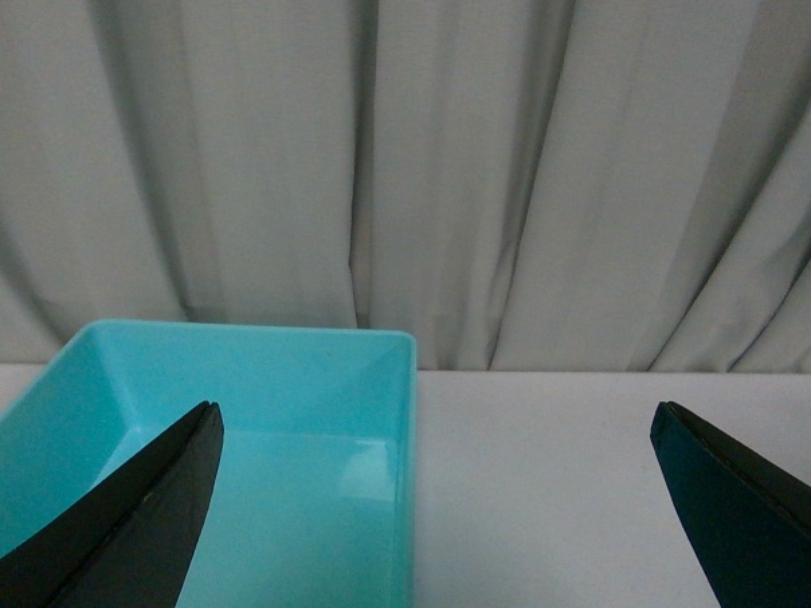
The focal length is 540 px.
Which gripper-frame move puts the fingers right at the turquoise plastic bin at x=308, y=528? Reply in plain English.
=> Estimate: 0.058 m to the left, 0.253 m down and 0.159 m forward.
